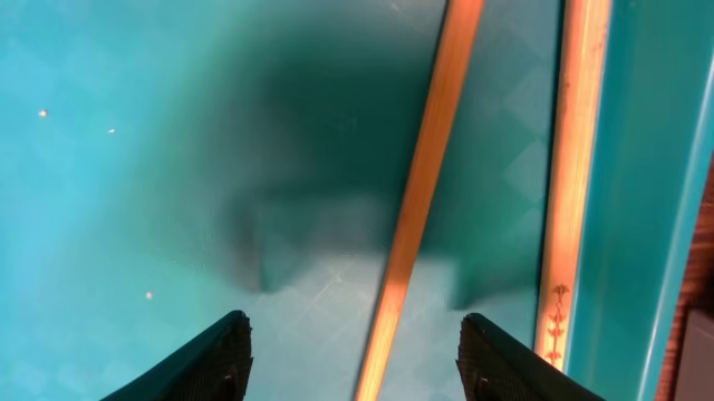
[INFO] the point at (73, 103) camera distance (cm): 9.3
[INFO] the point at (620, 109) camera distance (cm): 8.1
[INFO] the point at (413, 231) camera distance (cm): 9.7
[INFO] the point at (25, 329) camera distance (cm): 11.9
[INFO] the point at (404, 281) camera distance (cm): 10.2
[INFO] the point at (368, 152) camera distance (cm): 9.2
